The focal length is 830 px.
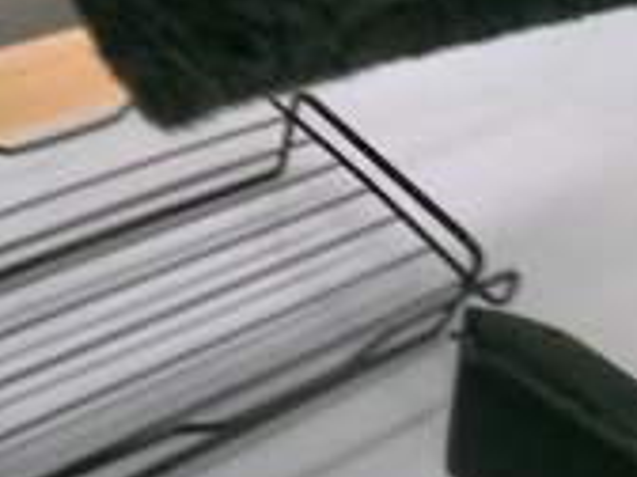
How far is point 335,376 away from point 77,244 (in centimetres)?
11.8

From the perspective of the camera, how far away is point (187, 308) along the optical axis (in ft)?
1.04

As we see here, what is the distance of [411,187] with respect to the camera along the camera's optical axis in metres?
0.33

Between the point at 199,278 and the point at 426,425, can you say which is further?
the point at 199,278

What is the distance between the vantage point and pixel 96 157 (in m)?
0.37

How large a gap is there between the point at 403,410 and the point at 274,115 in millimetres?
174

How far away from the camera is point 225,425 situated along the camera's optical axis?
283mm

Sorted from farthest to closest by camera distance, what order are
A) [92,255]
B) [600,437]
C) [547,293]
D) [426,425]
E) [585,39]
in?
[585,39] → [547,293] → [92,255] → [426,425] → [600,437]

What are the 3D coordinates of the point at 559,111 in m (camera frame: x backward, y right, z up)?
(-0.461, 0.117, 0.062)

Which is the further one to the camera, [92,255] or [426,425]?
[92,255]

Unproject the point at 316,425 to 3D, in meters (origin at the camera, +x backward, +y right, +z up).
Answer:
(-0.291, -0.001, -0.066)

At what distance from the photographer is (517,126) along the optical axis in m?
0.44

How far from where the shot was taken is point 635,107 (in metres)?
0.47

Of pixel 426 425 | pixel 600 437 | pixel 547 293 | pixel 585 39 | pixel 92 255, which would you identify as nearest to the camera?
pixel 600 437

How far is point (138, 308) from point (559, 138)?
0.24 meters

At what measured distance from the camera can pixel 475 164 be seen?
0.42 metres

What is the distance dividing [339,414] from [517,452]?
211 mm

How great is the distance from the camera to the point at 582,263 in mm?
379

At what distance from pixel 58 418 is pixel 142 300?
6.3cm

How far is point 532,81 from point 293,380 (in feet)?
0.81

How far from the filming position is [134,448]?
268mm

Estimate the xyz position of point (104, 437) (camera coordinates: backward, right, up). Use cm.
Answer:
(-26.9, -7.2, -6.8)

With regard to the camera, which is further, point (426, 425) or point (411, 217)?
point (411, 217)
